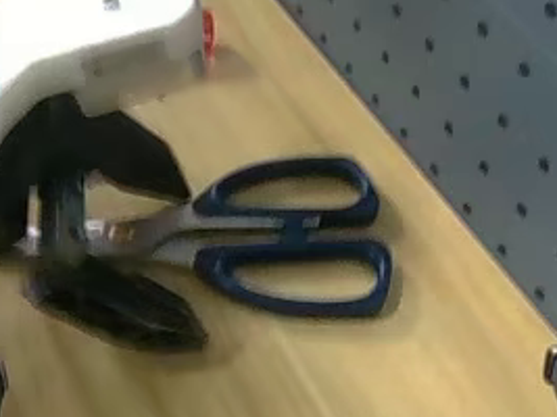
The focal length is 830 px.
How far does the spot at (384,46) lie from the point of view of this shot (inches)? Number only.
14.7
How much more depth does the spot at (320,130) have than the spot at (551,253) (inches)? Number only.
3.2
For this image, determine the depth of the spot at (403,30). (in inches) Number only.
14.0
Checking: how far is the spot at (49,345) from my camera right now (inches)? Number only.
12.2
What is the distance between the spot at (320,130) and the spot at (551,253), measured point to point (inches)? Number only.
5.0
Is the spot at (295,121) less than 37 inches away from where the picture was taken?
yes
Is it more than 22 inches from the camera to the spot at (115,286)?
no
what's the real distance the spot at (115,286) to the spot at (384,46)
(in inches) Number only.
6.5
